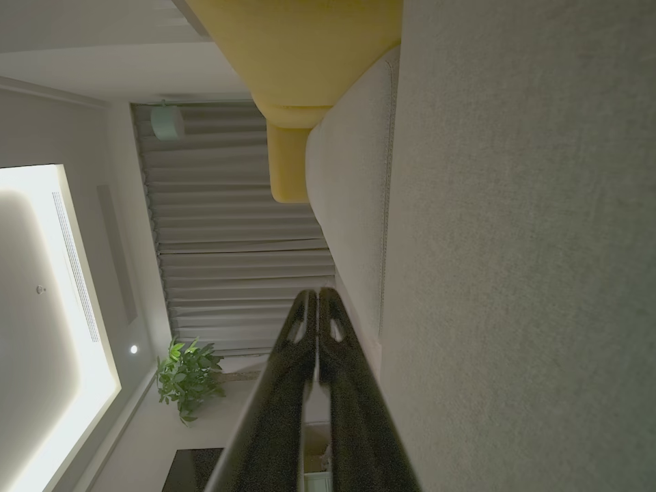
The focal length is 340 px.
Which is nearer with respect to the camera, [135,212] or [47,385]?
[47,385]

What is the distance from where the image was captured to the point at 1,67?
5.824 feet

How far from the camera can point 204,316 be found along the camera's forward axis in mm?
4114

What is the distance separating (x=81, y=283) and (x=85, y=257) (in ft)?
0.75

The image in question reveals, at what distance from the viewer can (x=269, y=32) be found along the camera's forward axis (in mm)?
575

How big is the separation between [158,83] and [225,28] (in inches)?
93.85

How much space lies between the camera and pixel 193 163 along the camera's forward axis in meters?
3.67

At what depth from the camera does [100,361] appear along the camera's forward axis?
300.8 cm

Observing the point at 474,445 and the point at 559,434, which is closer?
the point at 559,434

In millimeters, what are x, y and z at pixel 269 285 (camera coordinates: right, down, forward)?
(-722, 487, 4107)

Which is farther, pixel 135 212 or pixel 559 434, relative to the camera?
pixel 135 212

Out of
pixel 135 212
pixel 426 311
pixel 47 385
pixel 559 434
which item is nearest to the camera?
pixel 559 434

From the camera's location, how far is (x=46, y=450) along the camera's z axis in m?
2.29

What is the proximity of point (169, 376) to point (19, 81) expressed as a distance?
8.935ft

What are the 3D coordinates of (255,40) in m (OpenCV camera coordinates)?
(-0.130, -0.365, 0.620)

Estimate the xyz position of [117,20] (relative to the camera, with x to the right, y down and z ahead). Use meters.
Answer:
(-0.968, -1.043, 1.557)

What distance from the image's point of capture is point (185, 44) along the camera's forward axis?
163.3 cm

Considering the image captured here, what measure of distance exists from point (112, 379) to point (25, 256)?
4.882ft

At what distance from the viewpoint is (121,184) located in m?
3.54

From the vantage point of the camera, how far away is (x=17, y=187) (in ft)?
7.23

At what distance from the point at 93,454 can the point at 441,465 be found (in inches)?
142.06

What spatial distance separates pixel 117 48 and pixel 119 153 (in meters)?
2.19

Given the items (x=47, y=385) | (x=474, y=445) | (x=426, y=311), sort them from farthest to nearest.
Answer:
1. (x=47, y=385)
2. (x=426, y=311)
3. (x=474, y=445)
